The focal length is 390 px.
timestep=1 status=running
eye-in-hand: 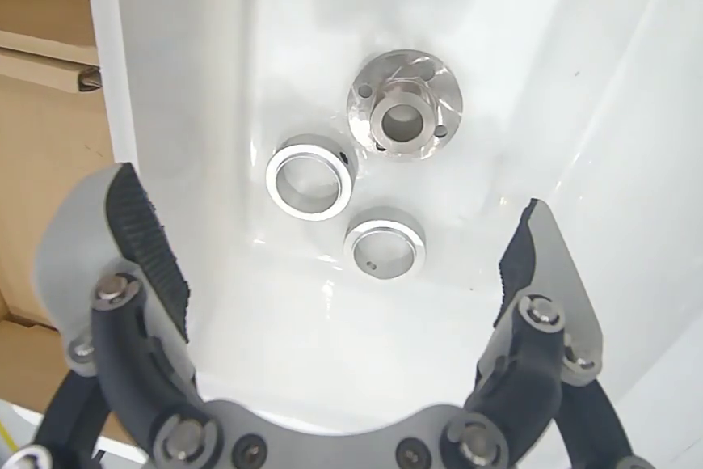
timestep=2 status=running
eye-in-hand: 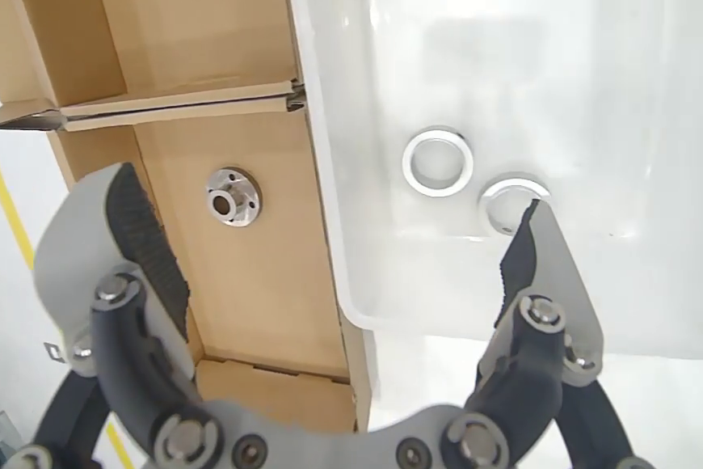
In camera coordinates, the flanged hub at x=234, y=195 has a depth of 0.336m.
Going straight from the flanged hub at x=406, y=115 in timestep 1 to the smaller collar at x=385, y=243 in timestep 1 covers 0.087m.
